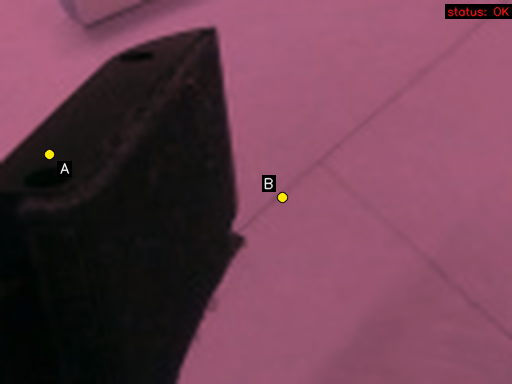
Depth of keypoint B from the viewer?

0.148 meters

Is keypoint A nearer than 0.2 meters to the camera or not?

yes

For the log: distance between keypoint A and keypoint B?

0.065 meters

